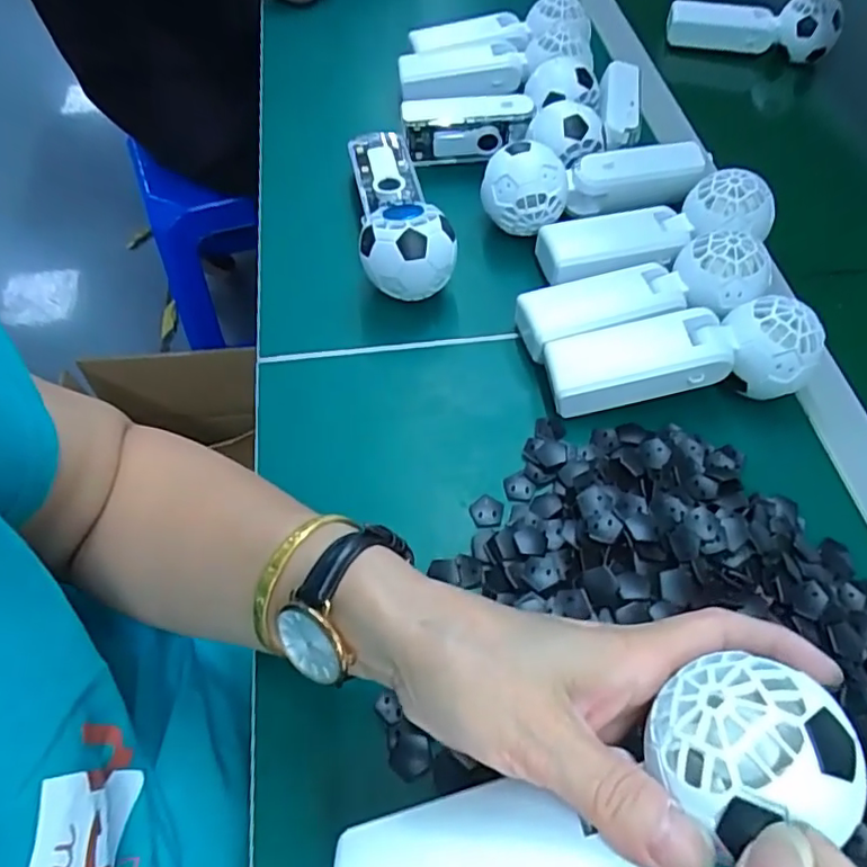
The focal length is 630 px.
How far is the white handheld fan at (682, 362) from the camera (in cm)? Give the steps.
Edges: (548, 382), (825, 336)
Real size ≈ 17.3 cm
Size in the image = sqrt((825 - 548)^2 + (382 - 336)^2) = 281 px
Depth = focal length * real size / size in the image = 630 * 17.3 / 281 = 38.8 cm
